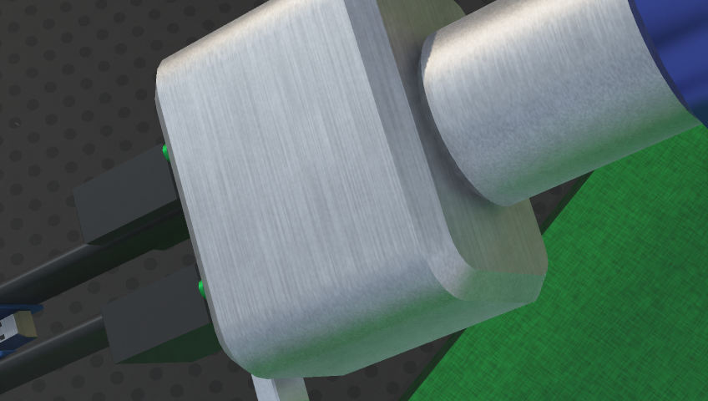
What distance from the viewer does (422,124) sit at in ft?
0.97

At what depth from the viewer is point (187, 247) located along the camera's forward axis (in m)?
0.59

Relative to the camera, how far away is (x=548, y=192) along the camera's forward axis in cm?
59.8

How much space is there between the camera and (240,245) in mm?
309

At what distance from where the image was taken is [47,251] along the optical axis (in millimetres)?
587

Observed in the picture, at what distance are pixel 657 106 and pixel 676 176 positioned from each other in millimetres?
1309

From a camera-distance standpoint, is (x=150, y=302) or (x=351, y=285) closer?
(x=351, y=285)

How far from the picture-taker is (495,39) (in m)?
0.29

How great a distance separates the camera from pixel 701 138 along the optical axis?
1571 millimetres

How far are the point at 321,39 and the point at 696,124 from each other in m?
0.08

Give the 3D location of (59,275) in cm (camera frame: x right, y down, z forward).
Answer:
(-7.7, 2.0, 36.7)

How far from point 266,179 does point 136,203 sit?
0.165 ft

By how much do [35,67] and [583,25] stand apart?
0.39 m

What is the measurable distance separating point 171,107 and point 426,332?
0.08 meters

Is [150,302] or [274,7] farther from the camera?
[150,302]

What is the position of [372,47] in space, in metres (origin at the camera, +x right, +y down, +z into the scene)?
(0.004, -0.033, 0.297)

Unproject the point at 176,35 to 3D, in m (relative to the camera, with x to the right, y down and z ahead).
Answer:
(-0.079, -0.074, 0.625)

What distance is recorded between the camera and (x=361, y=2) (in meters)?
0.30

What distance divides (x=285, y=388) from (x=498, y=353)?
3.822ft

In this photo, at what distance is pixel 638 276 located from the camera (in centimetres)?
151.0
